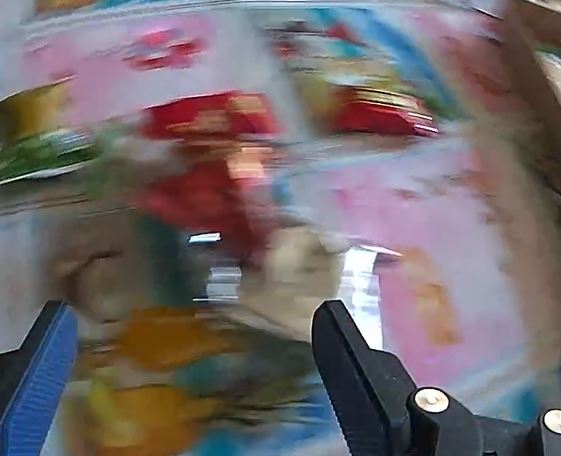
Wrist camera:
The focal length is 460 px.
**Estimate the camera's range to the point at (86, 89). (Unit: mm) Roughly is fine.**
Around 243mm

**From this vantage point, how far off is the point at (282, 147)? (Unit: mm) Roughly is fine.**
Around 249mm

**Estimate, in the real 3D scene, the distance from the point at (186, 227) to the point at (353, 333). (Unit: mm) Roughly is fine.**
Around 95mm

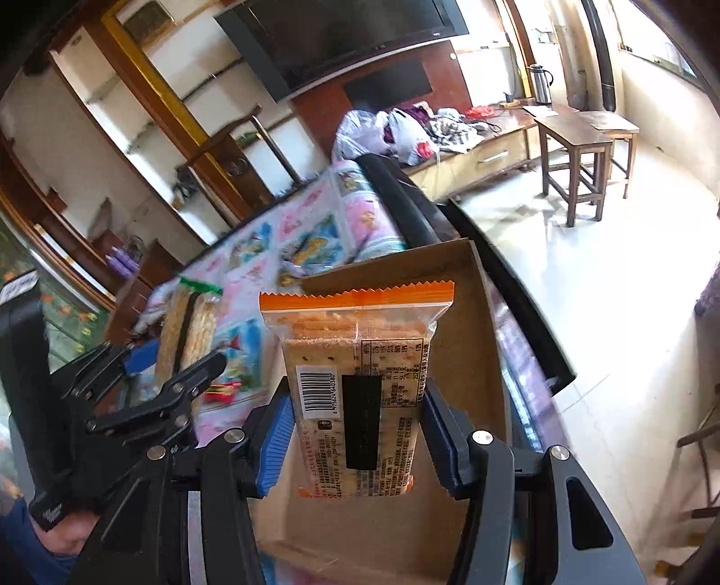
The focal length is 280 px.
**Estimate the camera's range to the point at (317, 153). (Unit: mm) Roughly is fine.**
Around 1487mm

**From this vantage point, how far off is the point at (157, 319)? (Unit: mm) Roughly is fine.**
Around 546mm

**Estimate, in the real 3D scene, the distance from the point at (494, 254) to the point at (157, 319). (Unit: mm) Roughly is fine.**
Around 711mm

